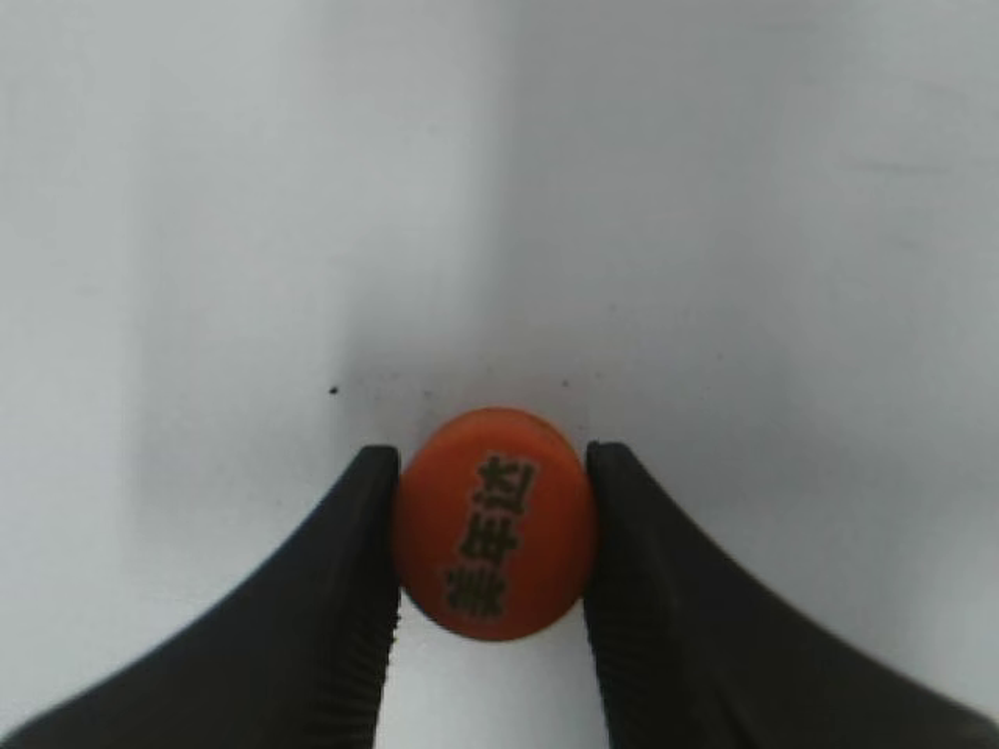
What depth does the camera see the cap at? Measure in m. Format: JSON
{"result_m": 0.097}
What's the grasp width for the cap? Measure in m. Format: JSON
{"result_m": 0.026}
